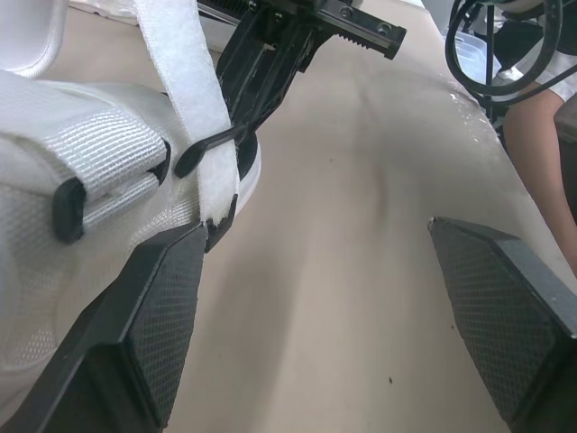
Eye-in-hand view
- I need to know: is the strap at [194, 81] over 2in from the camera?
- yes
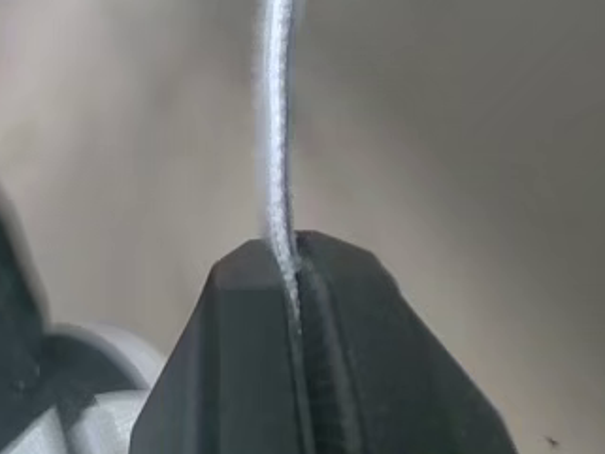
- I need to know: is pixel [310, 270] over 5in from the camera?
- no
